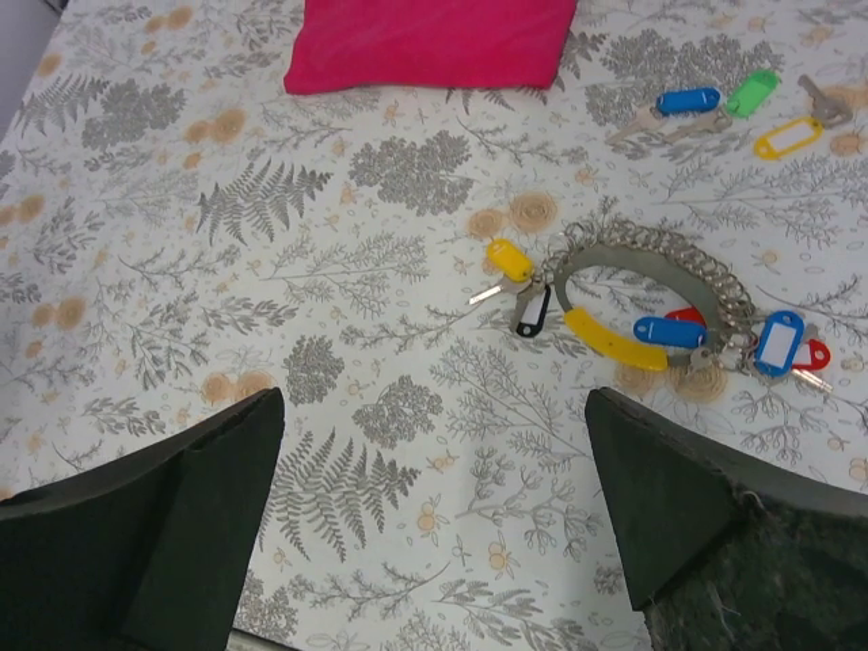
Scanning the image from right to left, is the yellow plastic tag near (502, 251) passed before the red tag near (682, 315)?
no
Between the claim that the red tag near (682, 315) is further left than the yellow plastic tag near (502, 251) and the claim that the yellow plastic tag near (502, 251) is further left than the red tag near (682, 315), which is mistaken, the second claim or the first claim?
the first claim
